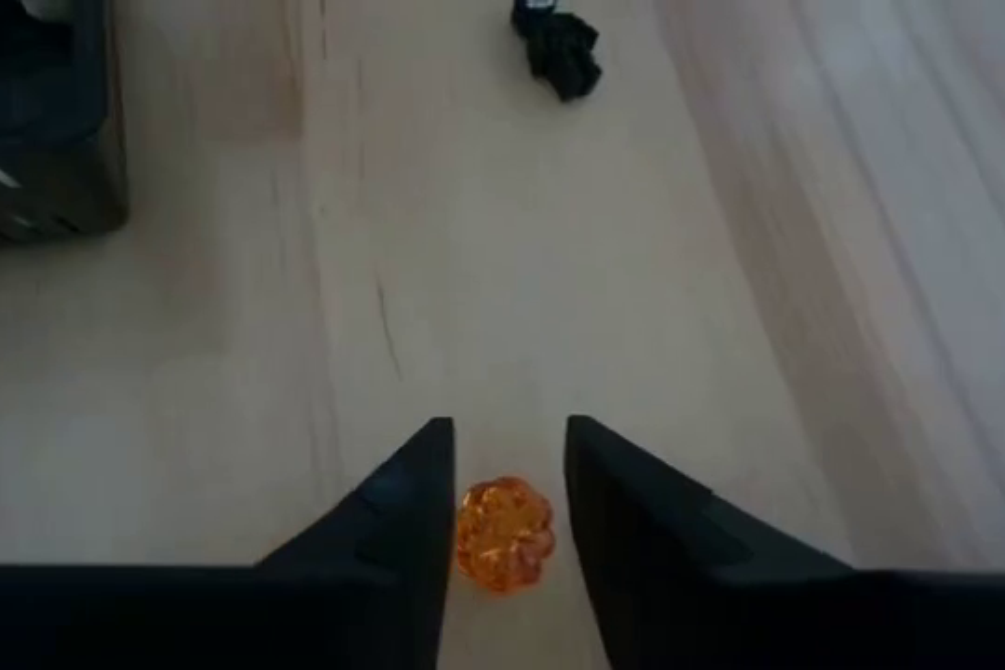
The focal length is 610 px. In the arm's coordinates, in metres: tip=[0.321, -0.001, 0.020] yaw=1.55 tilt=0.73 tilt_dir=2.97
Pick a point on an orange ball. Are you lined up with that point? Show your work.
Orange ball: pixel (503, 523)
Where the gripper would land if lowered vertically: (479, 465)
Offset right in the image ≈ 0.001 m
Offset up in the image ≈ -0.013 m
Image right, in the arm's axes = (cos(yaw), sin(yaw)) = (cos(1.55), sin(1.55)) = (0.021, 1.000)
Image up, in the arm's axes = (-sin(yaw), cos(yaw)) = (-1.000, 0.021)
Move = offset right · image right + offset up · image up = 0.001 · (0.021, 1.000) + (-0.013) · (-1.000, 0.021) = (0.013, 0.001) m
New position = tip + move = (0.321, -0.001) + (0.013, 0.001) = (0.334, 0.000) m
Length of the move = √(0.013² + 0.001²) = 0.013 m
Lined up (within 0.02 m)? 0.013 < 0.02, so yes
